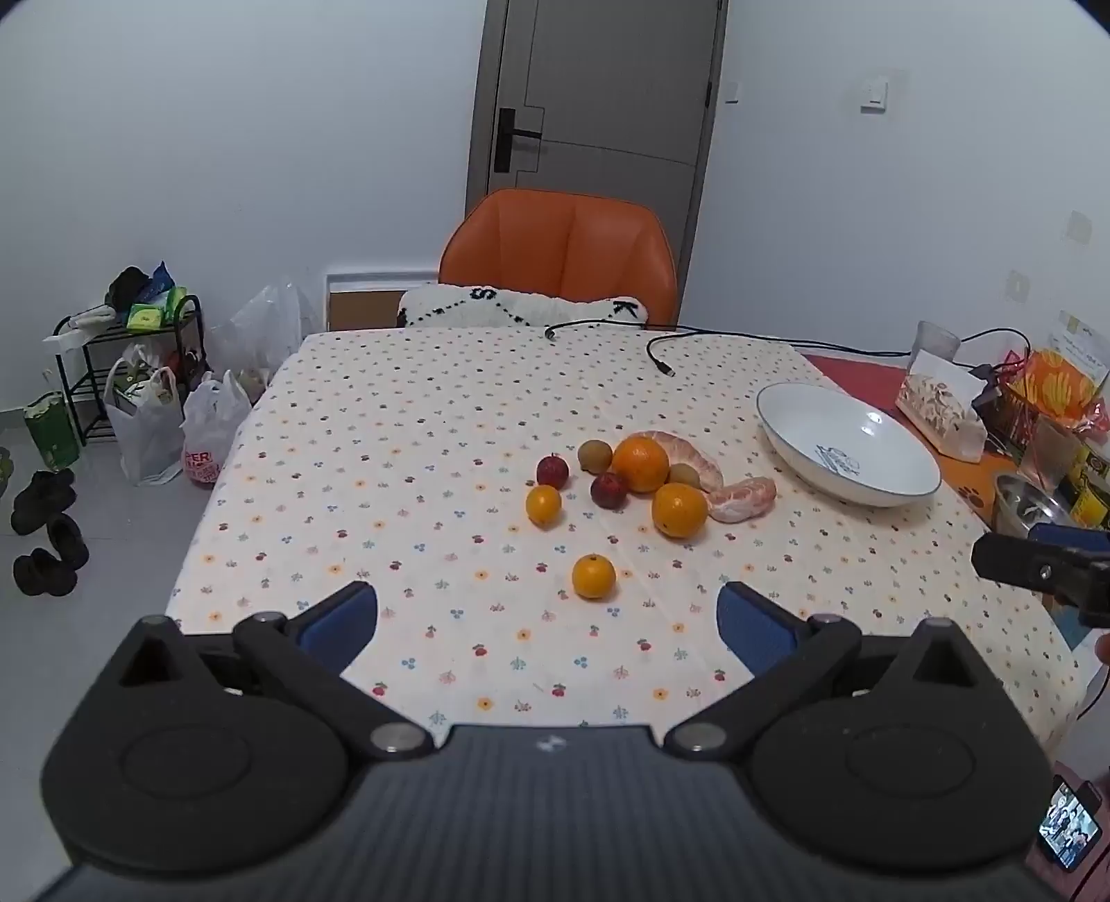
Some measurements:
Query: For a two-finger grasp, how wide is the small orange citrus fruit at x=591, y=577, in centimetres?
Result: 2.5
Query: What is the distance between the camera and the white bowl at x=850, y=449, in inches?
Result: 18.9
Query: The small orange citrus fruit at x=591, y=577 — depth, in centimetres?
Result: 28.9
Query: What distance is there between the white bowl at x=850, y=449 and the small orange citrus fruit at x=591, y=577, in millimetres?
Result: 360
